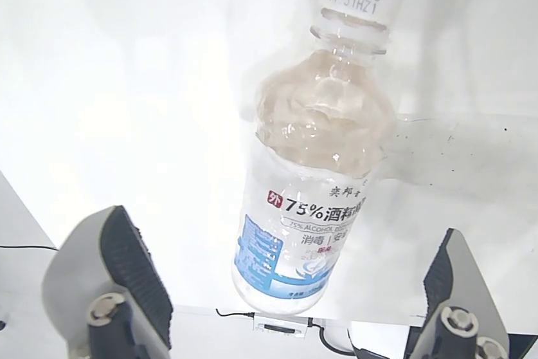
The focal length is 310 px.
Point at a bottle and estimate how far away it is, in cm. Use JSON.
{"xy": [324, 118], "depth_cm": 12.6}
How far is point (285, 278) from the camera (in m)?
0.167
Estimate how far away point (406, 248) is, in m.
0.232
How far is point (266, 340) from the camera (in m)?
1.577
